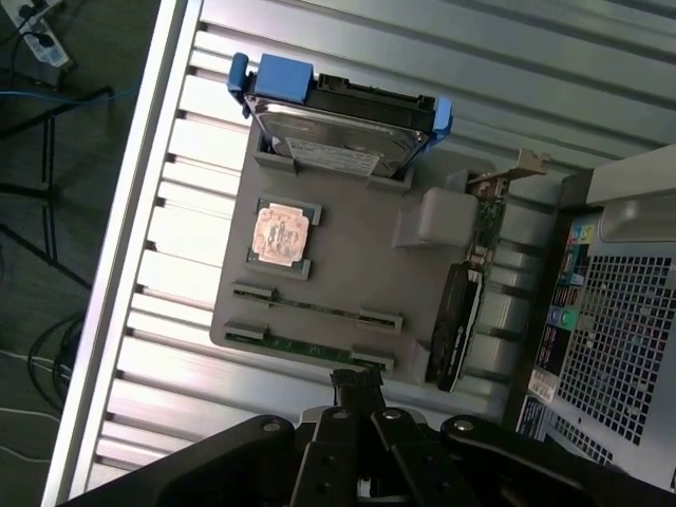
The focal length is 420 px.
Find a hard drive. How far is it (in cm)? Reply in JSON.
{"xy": [332, 124], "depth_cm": 21.9}
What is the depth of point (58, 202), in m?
1.146
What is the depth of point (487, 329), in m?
0.374
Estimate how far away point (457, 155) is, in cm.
36.2
